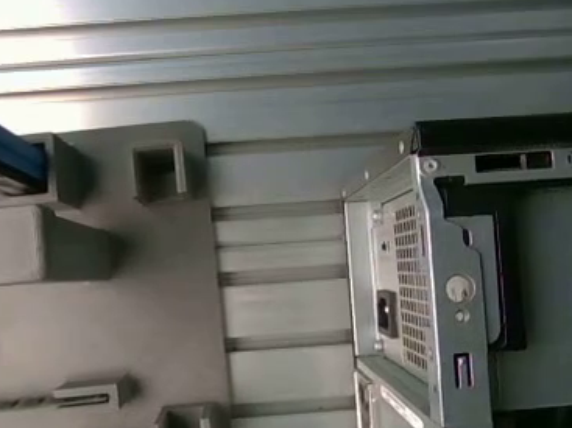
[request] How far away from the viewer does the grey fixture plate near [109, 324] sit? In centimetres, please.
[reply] 36.1 centimetres
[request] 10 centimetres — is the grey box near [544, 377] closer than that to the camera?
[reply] no
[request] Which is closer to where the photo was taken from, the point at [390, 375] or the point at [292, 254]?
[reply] the point at [390, 375]
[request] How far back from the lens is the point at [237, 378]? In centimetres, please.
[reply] 36.7 centimetres
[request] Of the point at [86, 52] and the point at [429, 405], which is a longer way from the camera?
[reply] the point at [86, 52]
